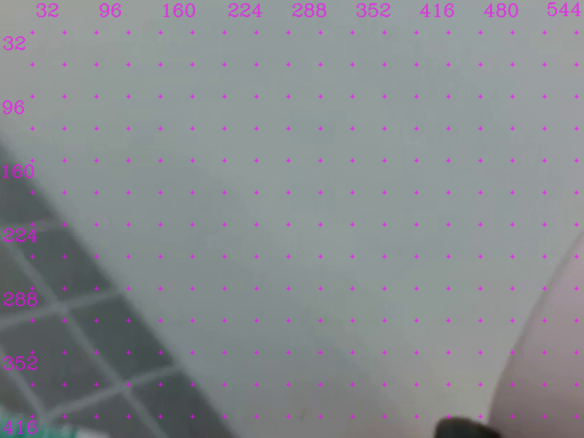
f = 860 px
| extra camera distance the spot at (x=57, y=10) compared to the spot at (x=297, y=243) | 7 centimetres |
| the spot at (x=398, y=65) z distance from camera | 33 centimetres |
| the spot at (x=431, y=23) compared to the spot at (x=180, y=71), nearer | The spot at (x=431, y=23) |
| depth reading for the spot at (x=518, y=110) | 30 centimetres |
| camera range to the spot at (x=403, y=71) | 33 centimetres |
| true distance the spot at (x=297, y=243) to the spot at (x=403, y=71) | 9 centimetres |
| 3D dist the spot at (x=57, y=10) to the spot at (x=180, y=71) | 9 centimetres |
